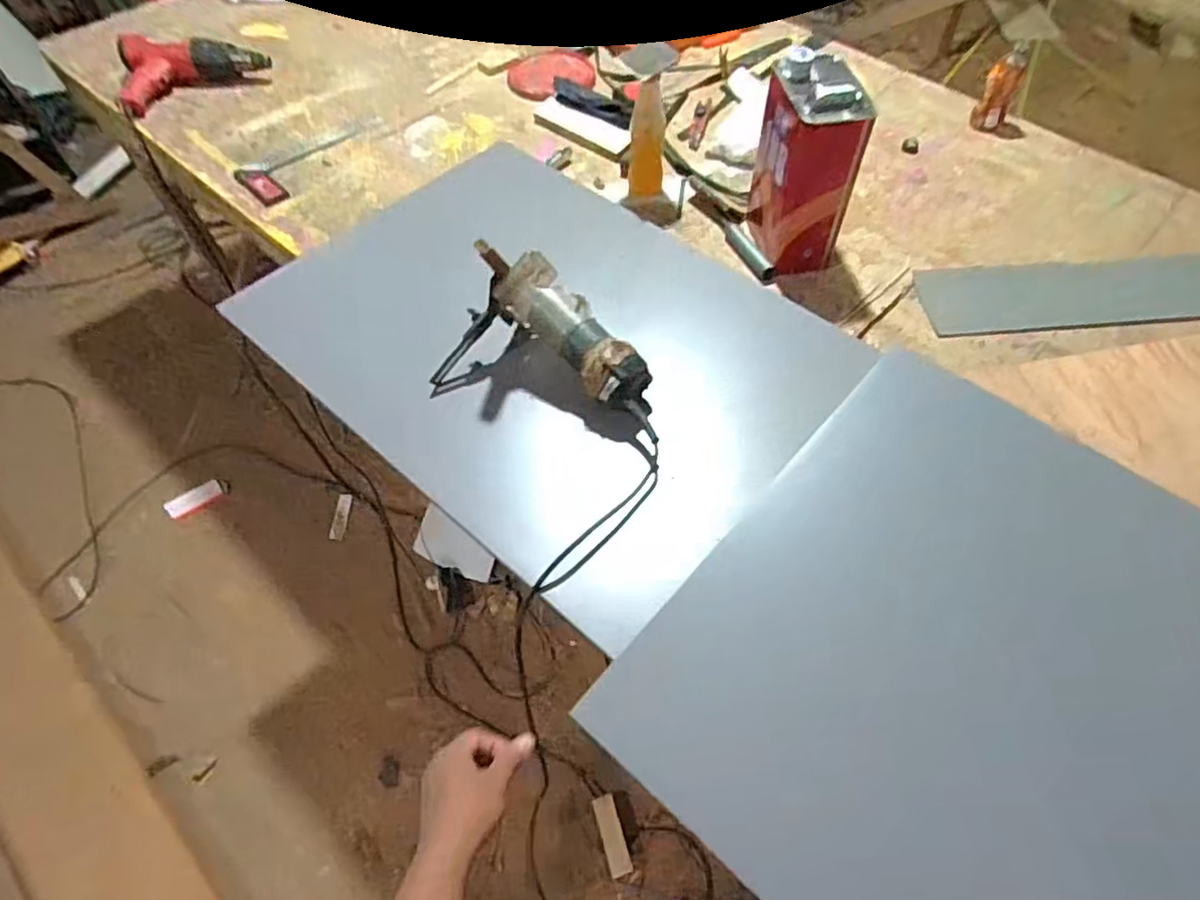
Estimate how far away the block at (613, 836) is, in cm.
135.7
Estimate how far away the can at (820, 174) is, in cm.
97.0
